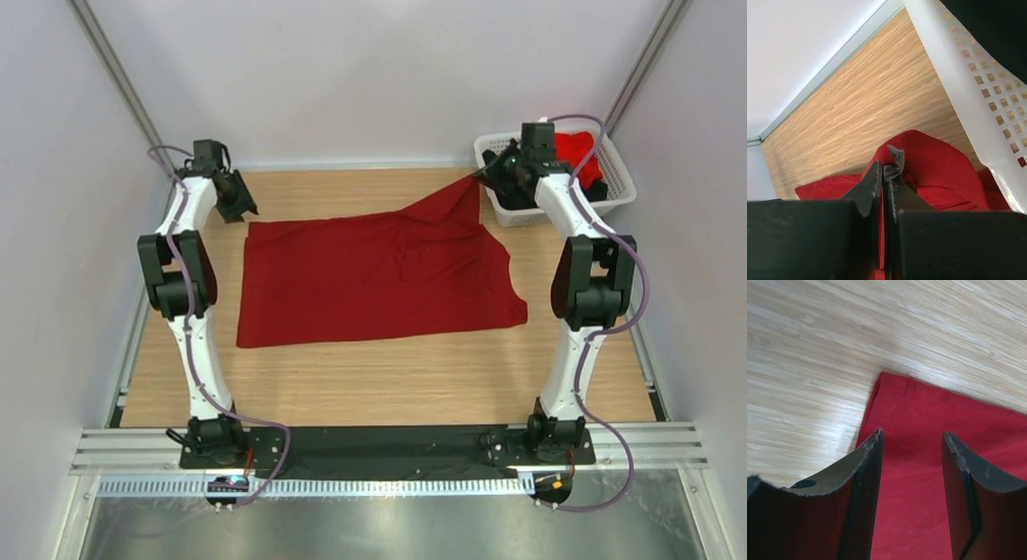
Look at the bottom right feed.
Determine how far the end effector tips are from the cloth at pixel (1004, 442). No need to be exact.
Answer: 12 cm
